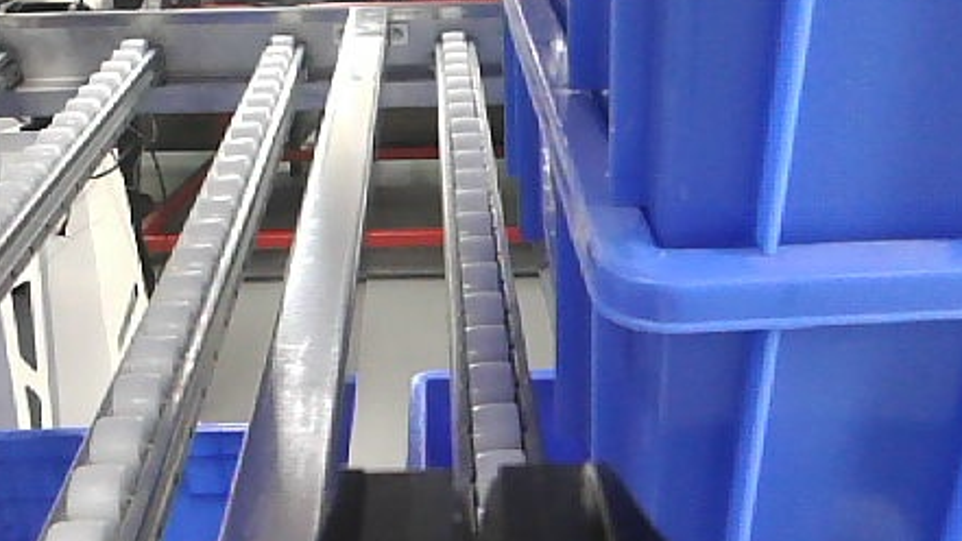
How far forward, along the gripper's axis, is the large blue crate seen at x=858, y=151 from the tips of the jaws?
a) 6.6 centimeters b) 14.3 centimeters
b

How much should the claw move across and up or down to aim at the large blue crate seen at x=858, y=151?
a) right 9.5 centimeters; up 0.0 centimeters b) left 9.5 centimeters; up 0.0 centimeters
a

